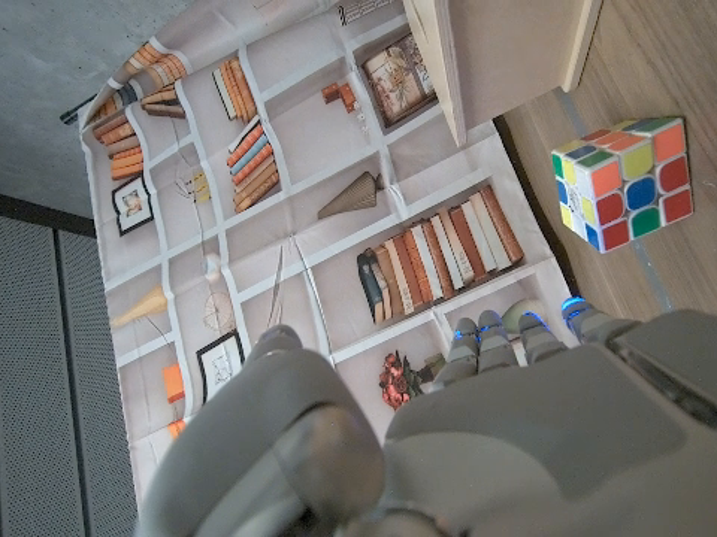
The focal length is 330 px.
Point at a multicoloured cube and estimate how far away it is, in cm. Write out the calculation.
Position in the image: (623, 184)
Endpoints: (615, 126), (633, 238)
Size in pixels = sqrt((633 - 615)**2 + (238 - 126)**2) = 113 px
Physical size ~ 7.0 cm
Distance = focal length * physical size / size in pixels = 330 * 7.0 / 113 = 20.4 cm
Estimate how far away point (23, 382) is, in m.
1.046
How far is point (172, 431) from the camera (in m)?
0.610
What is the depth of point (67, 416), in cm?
111.2
